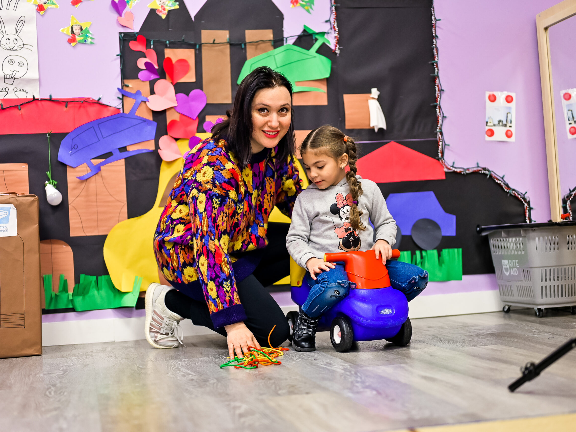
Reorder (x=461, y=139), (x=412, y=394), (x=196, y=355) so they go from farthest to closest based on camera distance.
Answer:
(x=461, y=139)
(x=196, y=355)
(x=412, y=394)

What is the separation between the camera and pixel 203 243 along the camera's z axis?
1.67 m

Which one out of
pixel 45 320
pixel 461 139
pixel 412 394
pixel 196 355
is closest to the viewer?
pixel 412 394

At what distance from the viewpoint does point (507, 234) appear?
2419 millimetres

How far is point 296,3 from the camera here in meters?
2.44

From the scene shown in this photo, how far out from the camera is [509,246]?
241cm

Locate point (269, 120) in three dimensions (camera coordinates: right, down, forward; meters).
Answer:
(-0.06, -0.33, 1.76)

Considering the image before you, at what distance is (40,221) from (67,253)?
0.61 ft

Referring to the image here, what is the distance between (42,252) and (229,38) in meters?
1.27

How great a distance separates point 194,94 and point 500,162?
155cm

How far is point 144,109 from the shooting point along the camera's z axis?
2306mm

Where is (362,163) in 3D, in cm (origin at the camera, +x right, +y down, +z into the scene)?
(36, -25, 247)

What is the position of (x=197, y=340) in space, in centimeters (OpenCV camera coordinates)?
(-39, 53, 218)

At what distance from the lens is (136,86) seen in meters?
2.30

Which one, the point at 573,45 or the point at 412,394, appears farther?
the point at 573,45

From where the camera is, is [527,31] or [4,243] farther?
[527,31]

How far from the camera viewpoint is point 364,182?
6.48 feet

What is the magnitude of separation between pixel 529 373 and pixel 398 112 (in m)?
1.71

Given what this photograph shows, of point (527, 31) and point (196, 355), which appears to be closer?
point (196, 355)

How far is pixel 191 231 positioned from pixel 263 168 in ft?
1.15

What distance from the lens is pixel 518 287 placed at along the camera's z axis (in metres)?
2.37

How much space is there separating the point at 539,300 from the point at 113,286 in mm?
1865

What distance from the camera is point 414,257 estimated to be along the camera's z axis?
2503 mm
